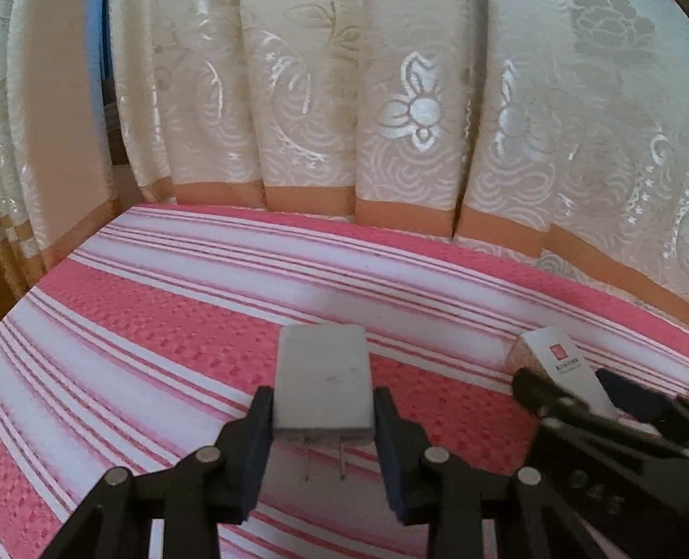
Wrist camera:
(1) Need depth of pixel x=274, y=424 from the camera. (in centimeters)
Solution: Approx. 10 cm.
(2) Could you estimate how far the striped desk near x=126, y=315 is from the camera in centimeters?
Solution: Approx. 19 cm.
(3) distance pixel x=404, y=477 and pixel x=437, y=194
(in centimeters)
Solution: Approx. 24 cm.
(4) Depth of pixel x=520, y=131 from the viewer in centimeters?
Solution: Approx. 20 cm.
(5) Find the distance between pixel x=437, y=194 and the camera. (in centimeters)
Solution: Approx. 26 cm.
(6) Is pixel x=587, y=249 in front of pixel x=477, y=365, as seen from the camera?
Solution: No.
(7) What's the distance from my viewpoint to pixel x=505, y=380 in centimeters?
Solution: Approx. 17 cm.
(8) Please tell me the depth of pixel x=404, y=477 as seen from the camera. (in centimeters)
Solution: Approx. 7 cm.
